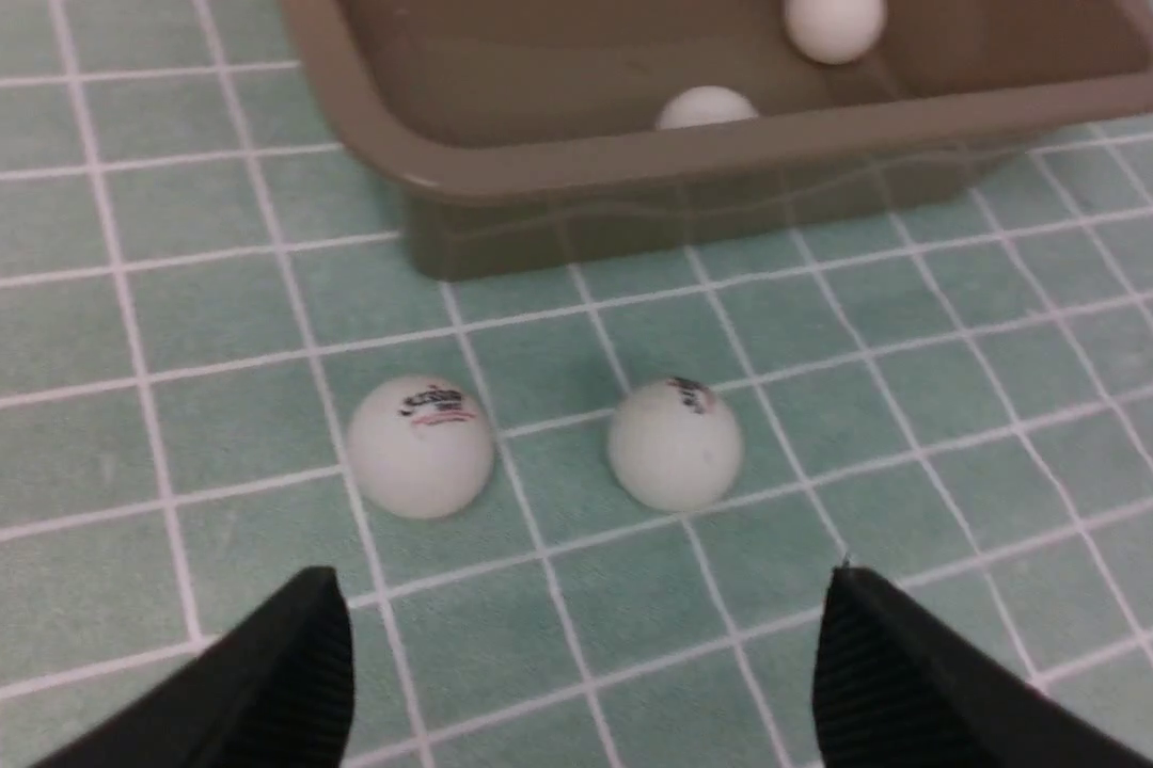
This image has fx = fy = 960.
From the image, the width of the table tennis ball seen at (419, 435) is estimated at 3.9 cm.
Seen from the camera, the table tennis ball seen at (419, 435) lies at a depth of 24.3 cm.
